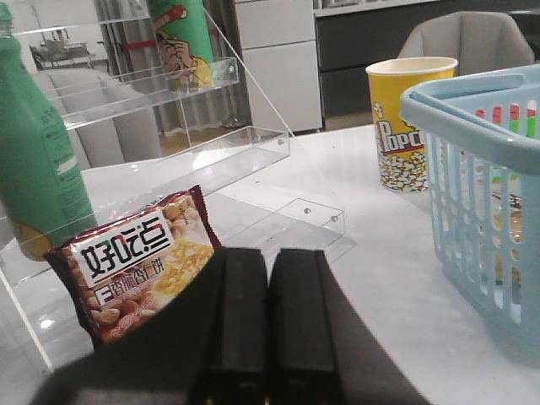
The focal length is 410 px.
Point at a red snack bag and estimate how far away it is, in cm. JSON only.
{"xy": [121, 270], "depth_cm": 34.2}
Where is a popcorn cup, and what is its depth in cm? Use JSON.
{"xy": [400, 143], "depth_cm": 58.2}
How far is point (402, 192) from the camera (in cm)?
61.7
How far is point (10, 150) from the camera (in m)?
0.320
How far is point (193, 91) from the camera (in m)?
0.511
